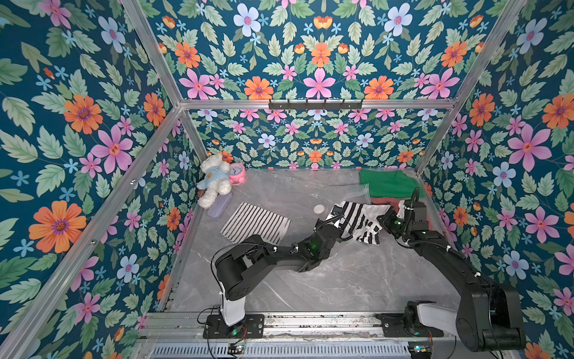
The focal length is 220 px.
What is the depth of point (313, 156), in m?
1.198
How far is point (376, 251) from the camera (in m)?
0.924
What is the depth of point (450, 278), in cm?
51.7
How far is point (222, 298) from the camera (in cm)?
55.1
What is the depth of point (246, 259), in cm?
53.6
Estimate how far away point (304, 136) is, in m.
1.103
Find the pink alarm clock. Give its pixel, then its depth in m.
(236, 171), 1.189 m
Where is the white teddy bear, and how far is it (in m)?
(215, 180), 1.076 m
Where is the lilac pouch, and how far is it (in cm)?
(222, 201), 104.7 cm
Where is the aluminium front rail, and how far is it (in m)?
(184, 325), 0.768 m
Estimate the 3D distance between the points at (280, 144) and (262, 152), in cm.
11.3
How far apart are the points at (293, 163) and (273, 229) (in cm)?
41.9
